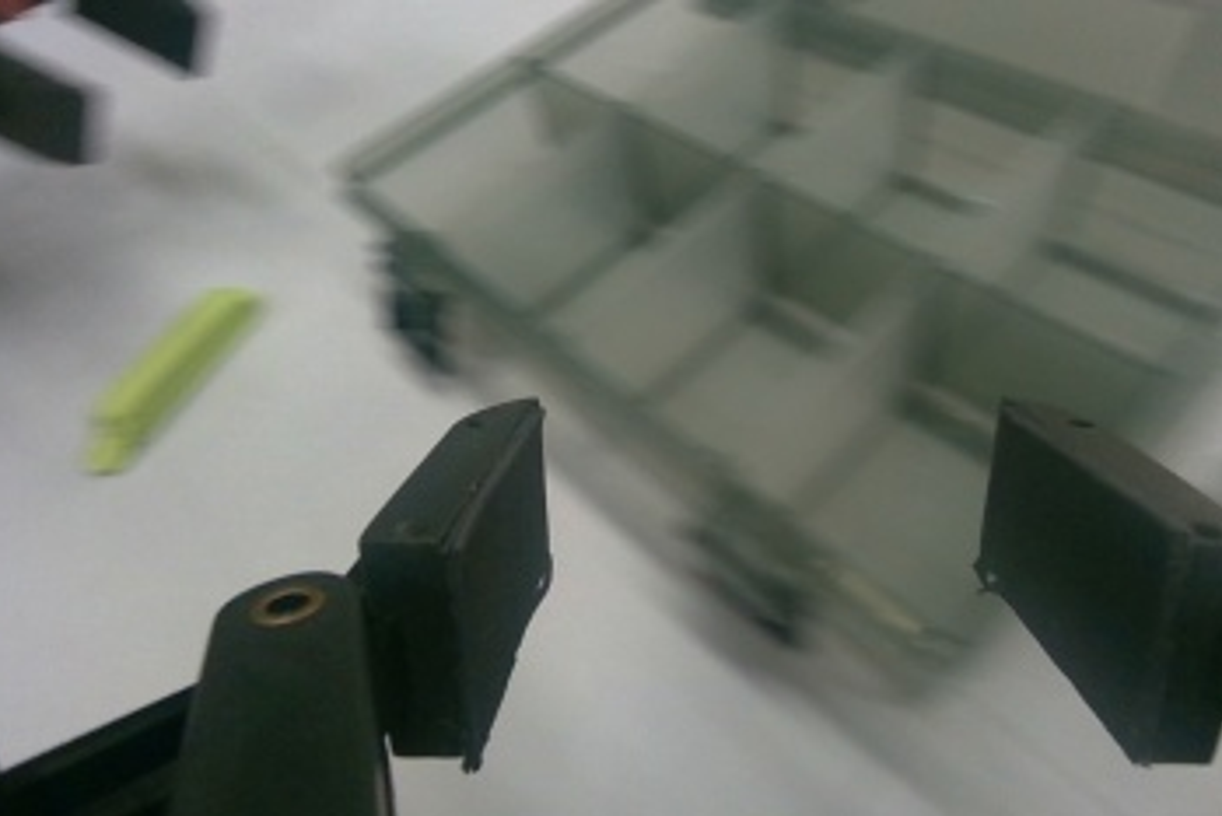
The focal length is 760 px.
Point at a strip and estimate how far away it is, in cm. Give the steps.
Pixel: (173, 372)
Edge pixels: (84, 466), (242, 288)
Span in pixels = √((242 - 84)² + (466 - 288)²) = 238 px
Physical span ≈ 6.7 cm
Distance = focal length · physical span / span in pixels = 760 · 6.7 / 238 = 21.4 cm
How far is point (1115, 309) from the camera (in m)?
0.19
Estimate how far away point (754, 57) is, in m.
0.23
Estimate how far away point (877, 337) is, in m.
0.15
